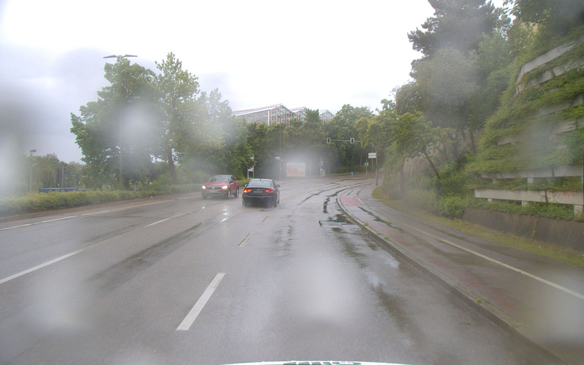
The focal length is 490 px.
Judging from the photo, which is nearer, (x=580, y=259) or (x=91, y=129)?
(x=580, y=259)

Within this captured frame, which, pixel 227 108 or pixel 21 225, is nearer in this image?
pixel 21 225

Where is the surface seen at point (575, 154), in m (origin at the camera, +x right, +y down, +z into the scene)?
(5.94, -0.50, 10.46)

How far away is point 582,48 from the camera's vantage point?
12.3m

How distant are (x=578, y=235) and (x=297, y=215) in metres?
11.4

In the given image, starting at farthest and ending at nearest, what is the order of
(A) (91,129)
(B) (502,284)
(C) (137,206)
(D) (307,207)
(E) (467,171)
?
(A) (91,129), (D) (307,207), (C) (137,206), (E) (467,171), (B) (502,284)

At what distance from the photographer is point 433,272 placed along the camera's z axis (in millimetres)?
7811

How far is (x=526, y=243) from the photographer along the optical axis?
10.7 metres

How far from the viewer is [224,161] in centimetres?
5037

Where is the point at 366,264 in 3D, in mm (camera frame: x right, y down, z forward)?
(1233, 1433, 8679)

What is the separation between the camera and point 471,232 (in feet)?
43.8

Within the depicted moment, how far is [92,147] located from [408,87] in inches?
734

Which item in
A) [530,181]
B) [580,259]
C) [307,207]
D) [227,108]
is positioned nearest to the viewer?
[580,259]

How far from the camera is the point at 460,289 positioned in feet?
22.2

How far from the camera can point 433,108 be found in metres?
28.3

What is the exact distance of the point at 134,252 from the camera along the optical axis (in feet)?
31.1

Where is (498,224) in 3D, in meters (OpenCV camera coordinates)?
(5.72, 1.23, 13.94)

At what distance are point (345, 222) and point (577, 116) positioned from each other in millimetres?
7947

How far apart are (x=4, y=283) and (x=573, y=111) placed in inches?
475

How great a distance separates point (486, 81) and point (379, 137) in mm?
8176

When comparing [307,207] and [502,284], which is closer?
[502,284]

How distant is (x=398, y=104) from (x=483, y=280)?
730 inches

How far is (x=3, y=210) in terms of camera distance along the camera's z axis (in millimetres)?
15434
